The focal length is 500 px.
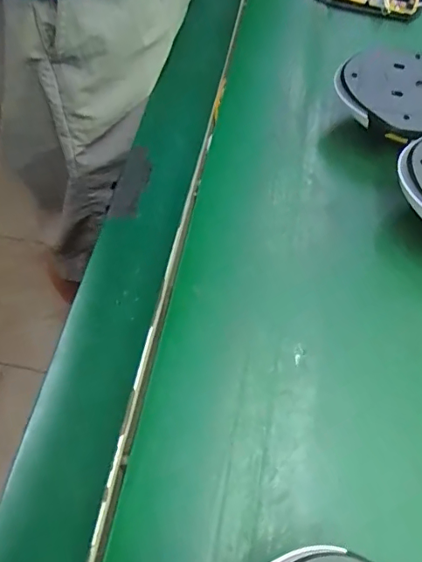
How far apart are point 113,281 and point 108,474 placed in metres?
0.108

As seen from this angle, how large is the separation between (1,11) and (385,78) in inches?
13.13

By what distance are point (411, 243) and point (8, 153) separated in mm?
405

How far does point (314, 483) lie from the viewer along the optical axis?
27.0cm

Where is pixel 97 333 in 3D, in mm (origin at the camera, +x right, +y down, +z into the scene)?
(-65, 30, 291)

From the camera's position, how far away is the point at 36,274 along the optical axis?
4.152 feet

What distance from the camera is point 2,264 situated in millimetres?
1302

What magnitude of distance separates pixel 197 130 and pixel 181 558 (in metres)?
0.275

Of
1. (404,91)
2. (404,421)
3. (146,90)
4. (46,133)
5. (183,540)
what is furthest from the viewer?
(46,133)

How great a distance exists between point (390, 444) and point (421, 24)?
418 mm

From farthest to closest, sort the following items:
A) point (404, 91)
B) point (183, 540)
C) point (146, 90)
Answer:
point (146, 90)
point (404, 91)
point (183, 540)

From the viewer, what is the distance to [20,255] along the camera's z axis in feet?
4.224

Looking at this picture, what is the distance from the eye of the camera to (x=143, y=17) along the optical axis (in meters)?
0.368

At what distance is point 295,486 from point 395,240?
183 mm

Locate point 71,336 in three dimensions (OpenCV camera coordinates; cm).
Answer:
(-7.9, 3.1, 28.9)

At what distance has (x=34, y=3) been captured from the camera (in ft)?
1.239

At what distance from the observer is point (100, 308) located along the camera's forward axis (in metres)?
0.299

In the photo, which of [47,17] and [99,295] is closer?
[99,295]

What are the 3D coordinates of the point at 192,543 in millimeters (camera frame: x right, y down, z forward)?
(-9, 126, 251)

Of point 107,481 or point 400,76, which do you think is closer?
point 107,481

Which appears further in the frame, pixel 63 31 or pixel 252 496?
pixel 63 31

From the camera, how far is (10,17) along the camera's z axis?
432 millimetres

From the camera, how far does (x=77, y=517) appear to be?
250 mm
